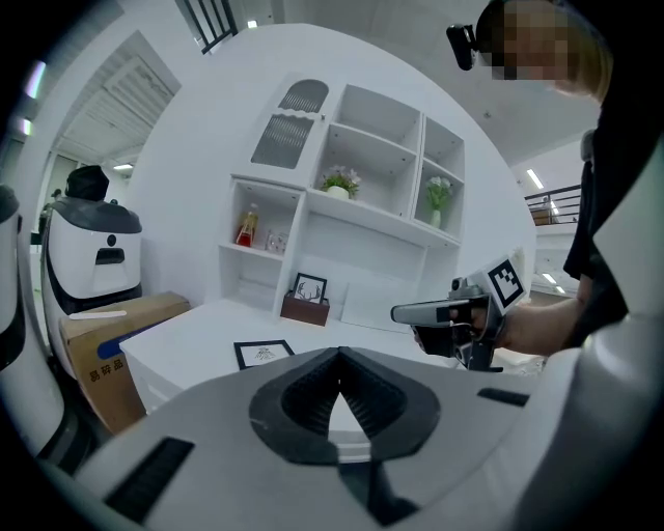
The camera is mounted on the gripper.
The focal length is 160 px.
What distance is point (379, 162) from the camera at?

67.7 cm

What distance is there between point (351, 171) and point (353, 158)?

18.7 cm

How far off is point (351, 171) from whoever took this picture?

59.9 cm

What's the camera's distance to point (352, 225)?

79.4 cm

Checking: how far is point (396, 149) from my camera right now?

55.7 cm

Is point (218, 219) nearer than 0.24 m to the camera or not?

No

